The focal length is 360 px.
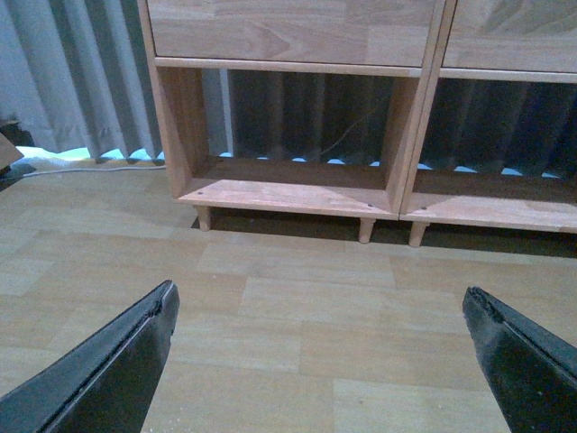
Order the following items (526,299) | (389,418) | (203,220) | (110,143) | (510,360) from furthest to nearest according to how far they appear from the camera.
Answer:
(110,143)
(203,220)
(526,299)
(389,418)
(510,360)

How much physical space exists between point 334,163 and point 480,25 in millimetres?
575

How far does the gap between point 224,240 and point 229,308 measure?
25.0 cm

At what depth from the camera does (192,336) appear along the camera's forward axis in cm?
72.6

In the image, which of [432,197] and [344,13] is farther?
[432,197]

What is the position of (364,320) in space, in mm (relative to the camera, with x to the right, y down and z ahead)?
(164, 214, 771)

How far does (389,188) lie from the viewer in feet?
3.323

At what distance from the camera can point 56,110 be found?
50.05 inches

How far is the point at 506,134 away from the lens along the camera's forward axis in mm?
1100

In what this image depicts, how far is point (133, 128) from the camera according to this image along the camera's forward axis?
133.6 cm

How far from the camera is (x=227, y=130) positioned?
119.2 centimetres

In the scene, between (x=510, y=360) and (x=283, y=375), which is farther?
(x=283, y=375)

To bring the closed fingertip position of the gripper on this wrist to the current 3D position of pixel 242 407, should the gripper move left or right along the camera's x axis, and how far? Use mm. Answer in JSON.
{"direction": "left", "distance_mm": 87}

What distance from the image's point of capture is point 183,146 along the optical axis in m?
0.975

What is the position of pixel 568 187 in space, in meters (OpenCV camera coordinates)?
(0.855, -0.103, 1.087)

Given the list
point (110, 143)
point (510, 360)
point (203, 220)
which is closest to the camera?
point (510, 360)

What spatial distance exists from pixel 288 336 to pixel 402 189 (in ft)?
1.502

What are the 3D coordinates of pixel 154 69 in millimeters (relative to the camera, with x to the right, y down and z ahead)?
(-296, -335, 793)

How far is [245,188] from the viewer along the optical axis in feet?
3.399

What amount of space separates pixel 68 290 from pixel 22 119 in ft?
2.717

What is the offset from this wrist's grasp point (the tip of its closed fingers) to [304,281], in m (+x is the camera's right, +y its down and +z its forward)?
(0.030, 0.125, 0.765)

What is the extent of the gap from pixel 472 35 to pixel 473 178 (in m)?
0.534

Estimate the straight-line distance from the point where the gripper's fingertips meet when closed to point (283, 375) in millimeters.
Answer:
617

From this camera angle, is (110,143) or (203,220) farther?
(110,143)

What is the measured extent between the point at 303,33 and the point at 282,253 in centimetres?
51.9

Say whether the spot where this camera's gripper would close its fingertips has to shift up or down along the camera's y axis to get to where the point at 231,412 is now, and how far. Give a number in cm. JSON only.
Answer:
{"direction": "down", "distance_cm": 30.0}

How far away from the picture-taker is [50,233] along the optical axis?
3.276ft
